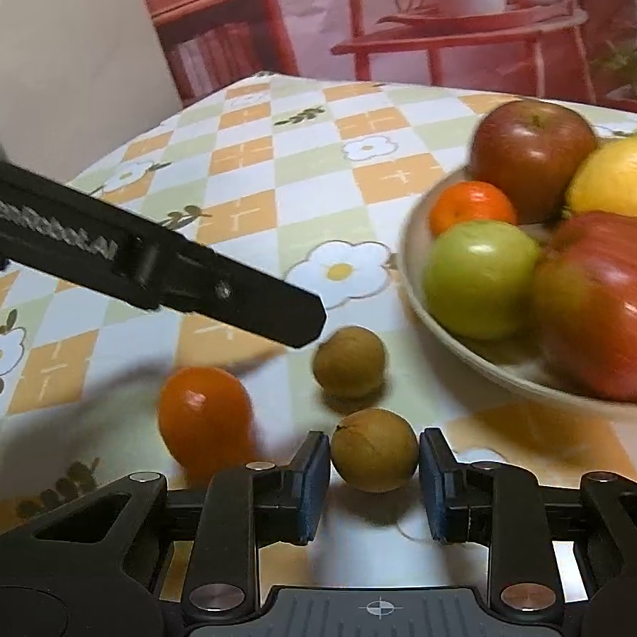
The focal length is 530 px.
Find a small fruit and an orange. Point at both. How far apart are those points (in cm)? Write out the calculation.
Small fruit: at (372, 441), depth ≈ 13.1 cm
Orange: at (463, 201), depth ≈ 22.4 cm
Difference in the image plane ≈ 9.1 cm
Depth difference = 22.4 − 13.1 = 9.3 cm
Straight-line distance = √(difference in the image plane² + depth difference²) = √(9.1² + 9.3²) = 13.0 cm
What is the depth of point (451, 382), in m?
0.201
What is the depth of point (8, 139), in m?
1.045
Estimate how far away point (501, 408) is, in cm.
18.7
